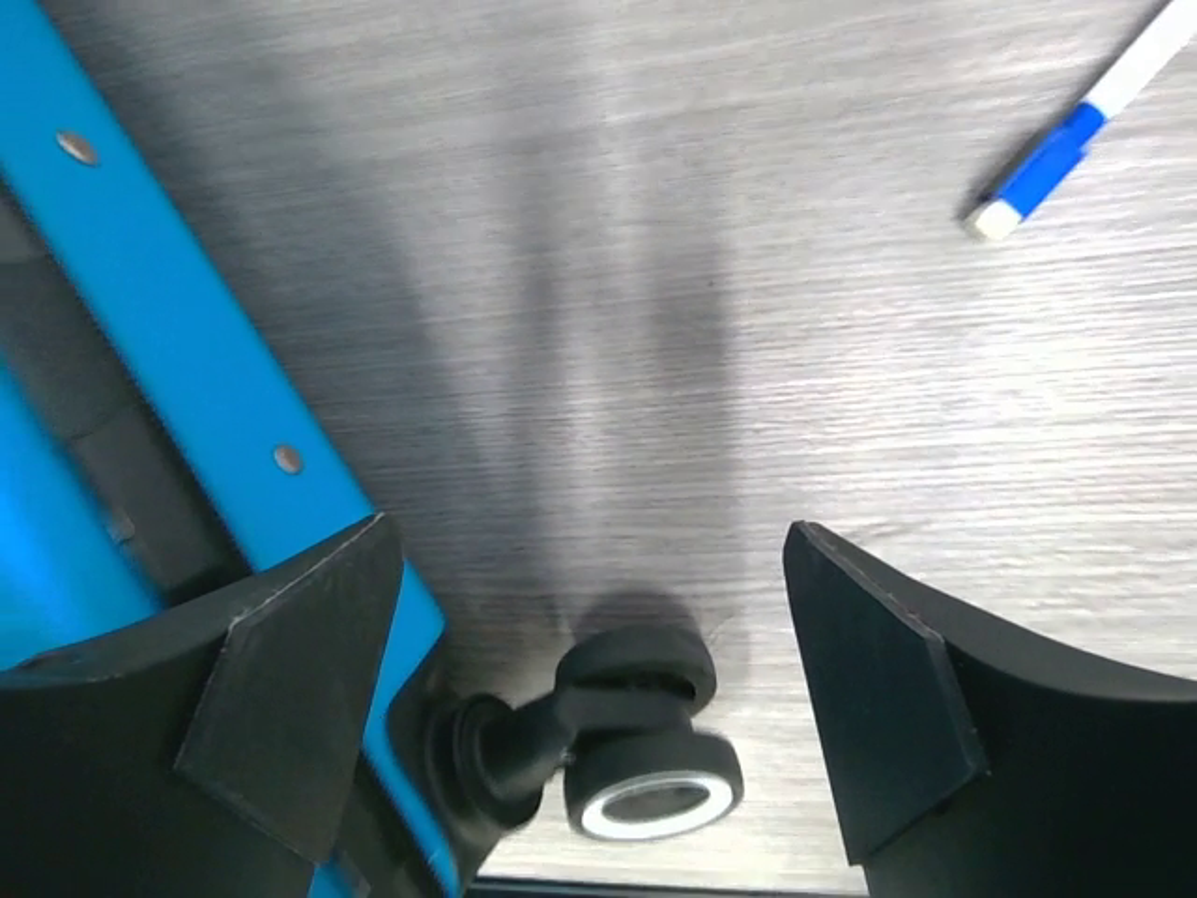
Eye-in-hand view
[INFO] estimated width of the black wheel seen at [663, 784]: 0.053 m.
